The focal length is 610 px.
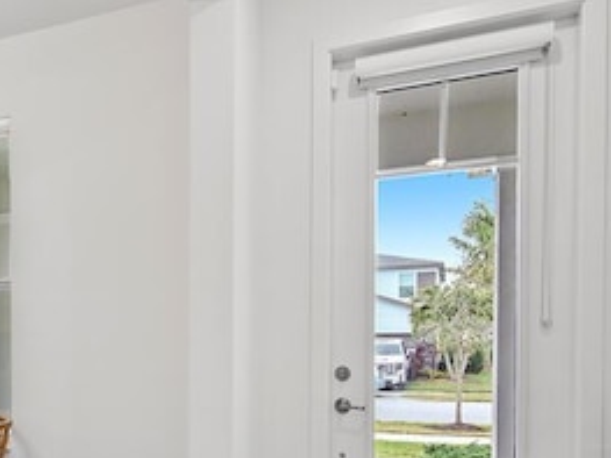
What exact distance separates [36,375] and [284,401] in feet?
4.36

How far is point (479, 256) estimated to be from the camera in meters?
2.58

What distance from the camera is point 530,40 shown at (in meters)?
2.60

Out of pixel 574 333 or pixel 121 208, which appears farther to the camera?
pixel 121 208

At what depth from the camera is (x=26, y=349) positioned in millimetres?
2908

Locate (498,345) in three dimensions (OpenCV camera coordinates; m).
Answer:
(0.70, 0.46, 2.52)

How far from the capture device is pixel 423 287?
2.59m

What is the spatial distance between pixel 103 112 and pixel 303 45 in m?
1.01

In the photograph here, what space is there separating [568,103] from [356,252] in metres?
0.89

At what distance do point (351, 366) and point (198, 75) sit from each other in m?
1.32

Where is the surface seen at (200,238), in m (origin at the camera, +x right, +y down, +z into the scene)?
(-0.42, 0.04, 2.38)

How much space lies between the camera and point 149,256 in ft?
9.30

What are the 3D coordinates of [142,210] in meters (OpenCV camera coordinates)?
(-0.79, -0.08, 2.88)

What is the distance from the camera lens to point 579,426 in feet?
7.76

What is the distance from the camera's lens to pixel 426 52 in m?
2.68

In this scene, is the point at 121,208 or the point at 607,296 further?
the point at 121,208

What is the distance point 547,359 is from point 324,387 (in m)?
0.80

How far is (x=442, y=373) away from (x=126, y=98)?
6.24 ft

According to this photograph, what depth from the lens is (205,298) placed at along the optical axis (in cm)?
234

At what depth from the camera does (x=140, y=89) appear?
9.75 feet
